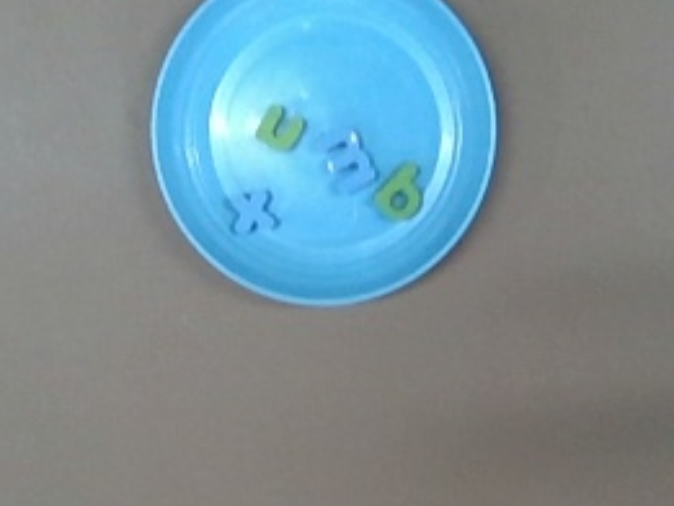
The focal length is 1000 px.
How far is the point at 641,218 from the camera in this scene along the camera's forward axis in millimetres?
611

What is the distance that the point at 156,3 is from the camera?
607 millimetres

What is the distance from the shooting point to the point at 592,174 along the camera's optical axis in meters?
0.610

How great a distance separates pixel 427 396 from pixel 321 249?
113mm

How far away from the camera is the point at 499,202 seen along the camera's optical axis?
0.612 m

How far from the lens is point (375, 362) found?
620mm

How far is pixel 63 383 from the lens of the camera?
0.624 metres

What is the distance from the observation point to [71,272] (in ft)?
2.031

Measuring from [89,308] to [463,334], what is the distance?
0.233m

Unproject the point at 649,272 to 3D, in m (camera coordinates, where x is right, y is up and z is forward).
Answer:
(0.191, -0.013, 0.613)

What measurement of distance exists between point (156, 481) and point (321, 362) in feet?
0.430

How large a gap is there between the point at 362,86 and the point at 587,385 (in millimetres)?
229

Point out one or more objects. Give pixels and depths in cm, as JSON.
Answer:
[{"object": "blue plate", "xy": [324, 32], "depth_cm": 60.1}]

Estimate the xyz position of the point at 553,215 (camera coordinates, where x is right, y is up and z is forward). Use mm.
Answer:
(131, 22, 612)

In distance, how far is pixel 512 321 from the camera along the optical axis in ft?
2.023

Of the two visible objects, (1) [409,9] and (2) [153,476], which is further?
(2) [153,476]
